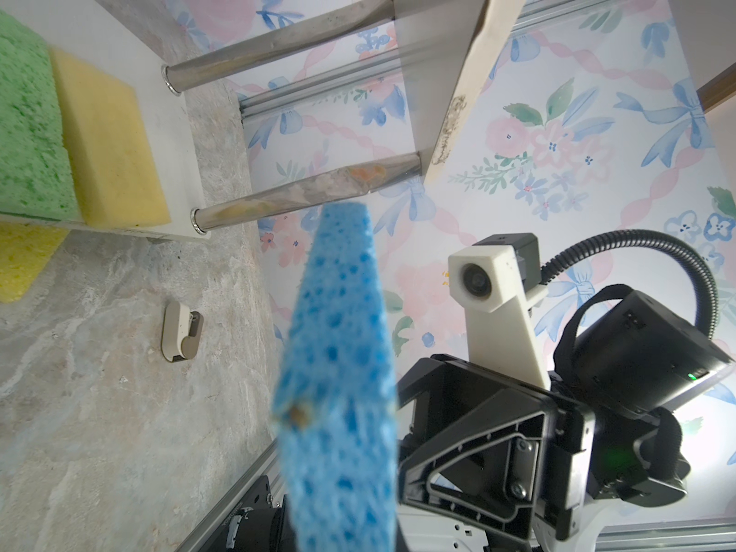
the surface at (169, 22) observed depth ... 49.8 centimeters
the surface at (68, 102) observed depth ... 20.7 centimeters
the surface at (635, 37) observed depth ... 67.9 centimeters
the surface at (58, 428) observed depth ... 23.3 centimeters
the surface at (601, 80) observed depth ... 68.2 centimeters
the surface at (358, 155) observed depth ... 74.4 centimeters
